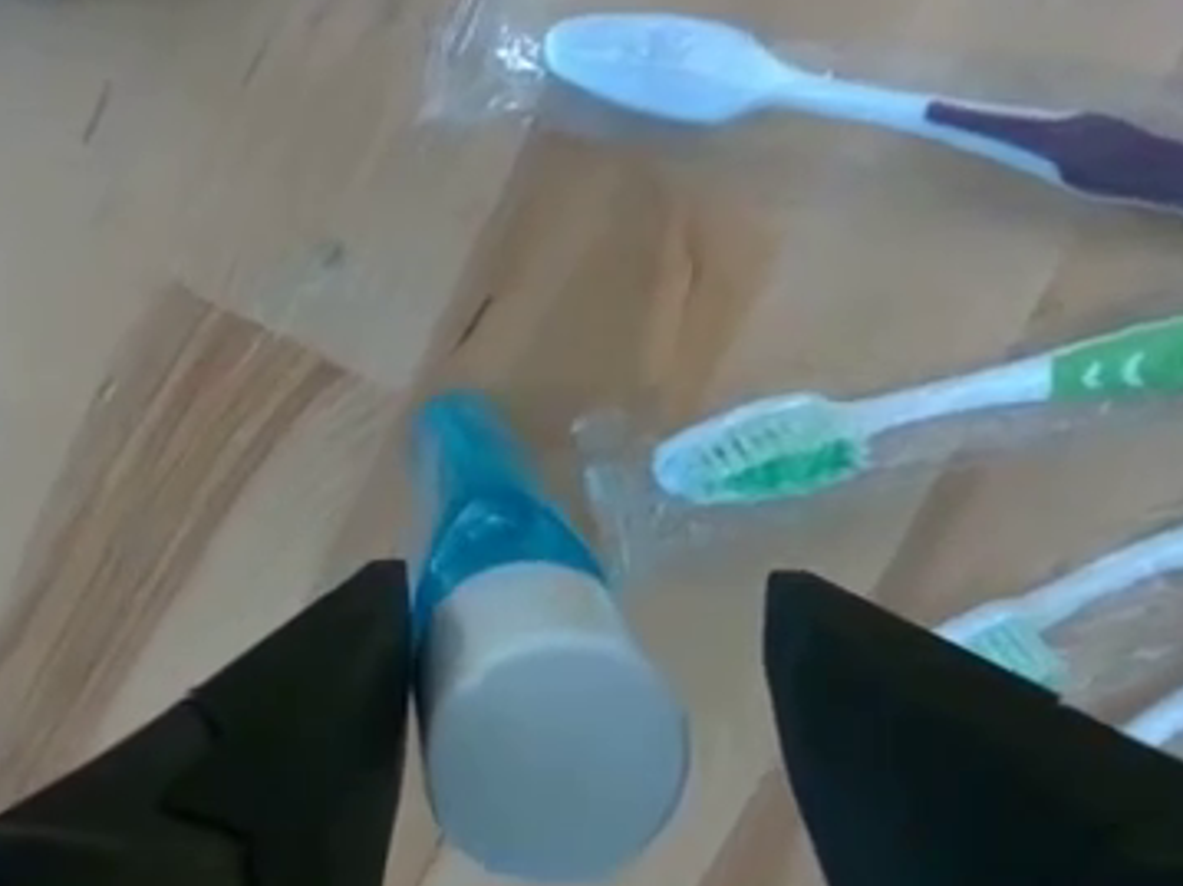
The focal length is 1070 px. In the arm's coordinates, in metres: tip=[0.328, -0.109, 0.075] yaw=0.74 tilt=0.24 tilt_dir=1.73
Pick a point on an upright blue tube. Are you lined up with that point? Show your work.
Upright blue tube: pixel (519, 670)
Where the gripper would land: (592, 613)
Offset right in the picture ≈ -0.011 m
Offset up in the picture ≈ 0.002 m
Picture right, in the arm's axes = (cos(yaw), sin(yaw)) = (cos(0.74), sin(0.74)) = (0.738, 0.674)
Picture up, in the arm's axes = (-sin(yaw), cos(yaw)) = (-0.674, 0.738)
Move = offset right · picture right + offset up · picture up = -0.011 · (0.738, 0.674) + 0.002 · (-0.674, 0.738) = (-0.009, -0.006) m
Target = tip + move = (0.328, -0.109) + (-0.009, -0.006) = (0.319, -0.115) m
Length of the move = √((-0.009)² + (-0.006)²) = 0.011 m
Lined up (within 0.02 m)? 0.011 < 0.02, so yes
